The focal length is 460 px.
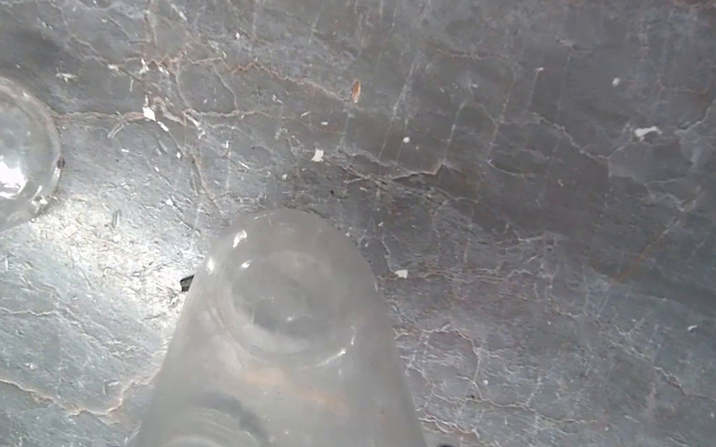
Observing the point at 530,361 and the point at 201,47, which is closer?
the point at 201,47

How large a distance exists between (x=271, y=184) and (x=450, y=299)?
3.17 inches

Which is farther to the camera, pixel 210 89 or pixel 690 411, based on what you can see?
pixel 690 411

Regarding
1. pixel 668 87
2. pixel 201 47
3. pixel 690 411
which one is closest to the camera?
pixel 201 47

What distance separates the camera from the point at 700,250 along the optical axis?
19.2cm

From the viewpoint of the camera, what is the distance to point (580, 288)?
0.191 meters

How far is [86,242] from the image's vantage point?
0.167m

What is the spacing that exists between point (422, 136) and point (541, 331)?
8.6 centimetres

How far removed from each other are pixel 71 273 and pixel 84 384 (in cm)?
4.6

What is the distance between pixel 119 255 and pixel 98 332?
3.3 centimetres

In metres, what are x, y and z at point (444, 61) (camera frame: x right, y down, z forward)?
(0.028, -0.053, 0.169)

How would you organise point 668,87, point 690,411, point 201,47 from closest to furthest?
point 201,47 < point 668,87 < point 690,411

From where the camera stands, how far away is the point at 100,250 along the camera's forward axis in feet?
0.552

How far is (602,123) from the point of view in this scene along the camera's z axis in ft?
0.587

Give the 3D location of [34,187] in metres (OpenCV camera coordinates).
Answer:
(-0.125, -0.013, 0.160)

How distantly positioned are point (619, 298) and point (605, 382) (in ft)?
0.108

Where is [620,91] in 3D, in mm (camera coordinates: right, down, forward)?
(88, -43, 177)

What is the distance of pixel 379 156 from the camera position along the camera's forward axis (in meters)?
0.173

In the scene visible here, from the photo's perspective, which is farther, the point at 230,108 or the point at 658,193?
the point at 658,193

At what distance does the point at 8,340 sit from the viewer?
17.2 cm

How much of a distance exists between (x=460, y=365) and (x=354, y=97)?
0.107 m

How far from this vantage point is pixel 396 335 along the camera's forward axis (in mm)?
187

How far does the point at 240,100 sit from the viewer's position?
0.164m
